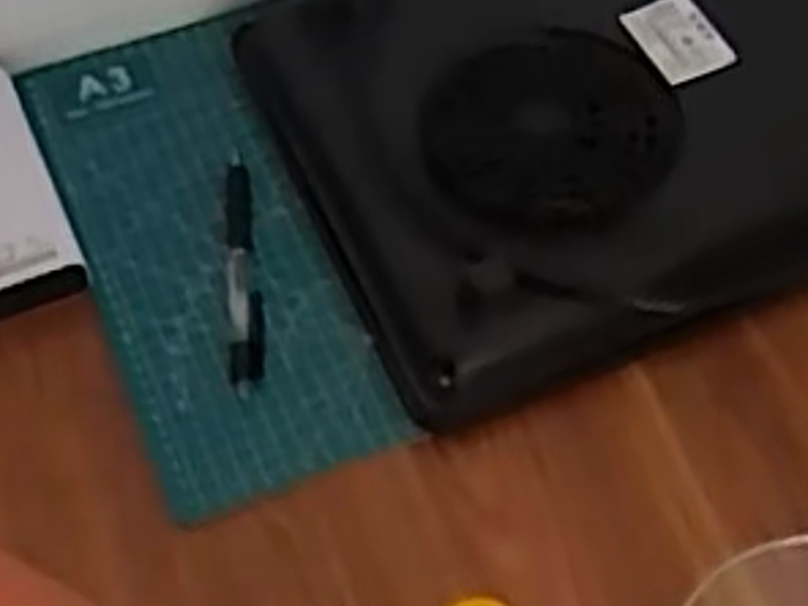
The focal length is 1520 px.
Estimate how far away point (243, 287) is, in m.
0.756
